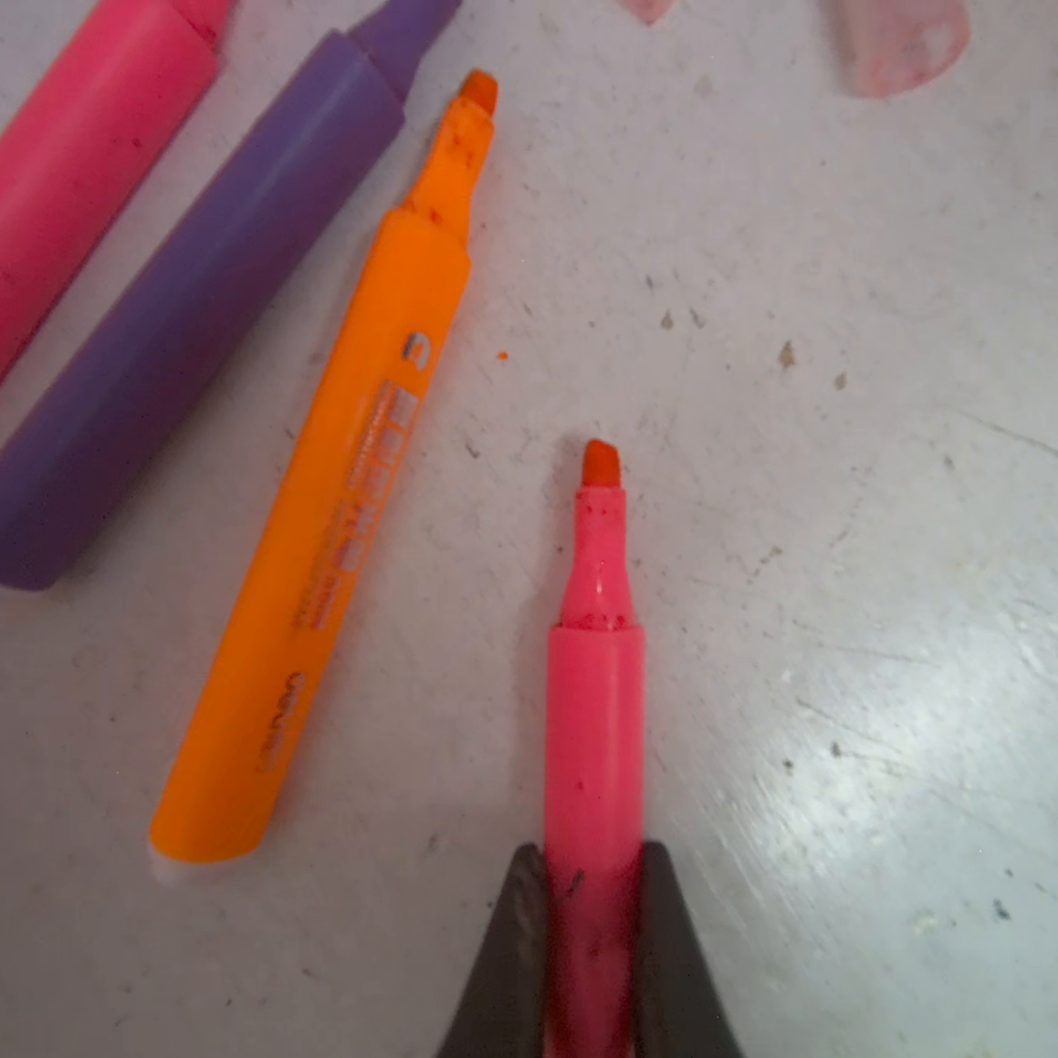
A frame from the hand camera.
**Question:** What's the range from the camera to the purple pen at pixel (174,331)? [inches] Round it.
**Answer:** approx. 4 in

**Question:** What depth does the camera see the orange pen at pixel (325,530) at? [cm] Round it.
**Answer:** approx. 9 cm

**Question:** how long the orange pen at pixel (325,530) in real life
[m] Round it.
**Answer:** approx. 0.12 m

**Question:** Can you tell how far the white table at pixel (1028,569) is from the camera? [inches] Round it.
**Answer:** approx. 4 in

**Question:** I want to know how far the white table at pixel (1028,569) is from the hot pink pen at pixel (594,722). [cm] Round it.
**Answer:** approx. 7 cm

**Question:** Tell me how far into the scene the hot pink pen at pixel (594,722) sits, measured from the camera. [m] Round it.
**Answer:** approx. 0.09 m

